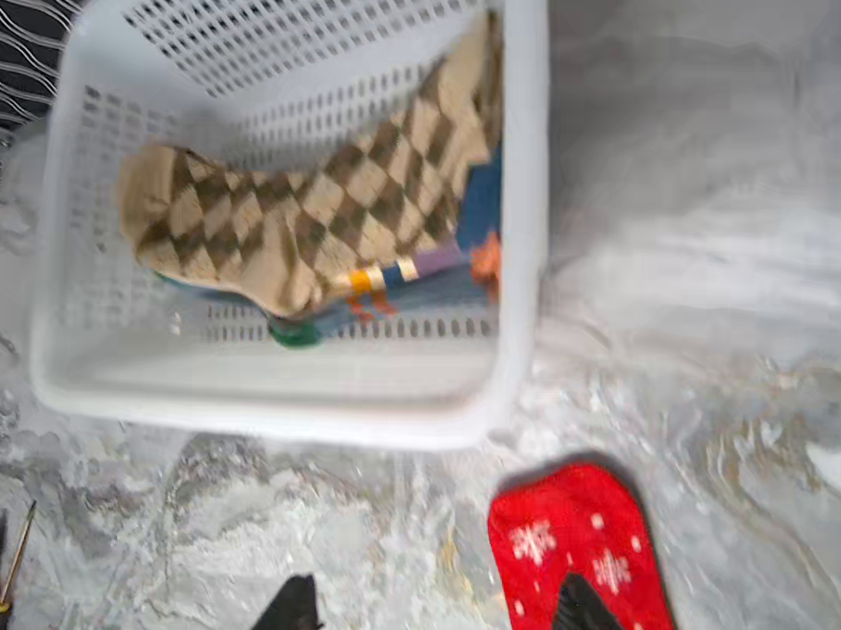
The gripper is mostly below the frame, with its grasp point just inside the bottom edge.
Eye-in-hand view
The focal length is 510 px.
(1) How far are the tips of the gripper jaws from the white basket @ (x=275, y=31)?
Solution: Roughly 38.0 cm.
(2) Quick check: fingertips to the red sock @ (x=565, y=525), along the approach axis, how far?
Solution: Around 12.6 cm to go.
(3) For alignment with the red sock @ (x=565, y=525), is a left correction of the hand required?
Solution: No
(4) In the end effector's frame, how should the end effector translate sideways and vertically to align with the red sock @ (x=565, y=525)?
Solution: Move 6.0 cm to the right and 11.6 cm down.
